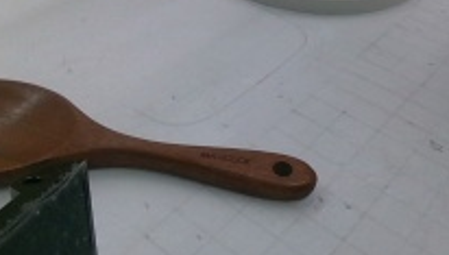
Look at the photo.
How far does the camera sit from pixel x=369, y=1? Answer in centimetres. Return JSON.
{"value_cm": 36.8}
Pixel x=203, y=99 is less than 65 cm from camera, true? Return JSON.
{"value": true}
depth of the dark brown wooden spoon at x=66, y=140
Answer in centimetres. Return JSON.
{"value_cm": 24.3}
Pixel x=3, y=160 or pixel x=397, y=15: which one is nearer the camera? Return JSON.
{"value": "pixel x=3, y=160"}
Out of pixel x=369, y=121 and pixel x=201, y=157, which one is the farther away? Return JSON.
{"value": "pixel x=369, y=121"}
Give the depth of pixel x=223, y=12 relative to the camera. Answer in centimetres. Return JSON.
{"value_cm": 36.7}
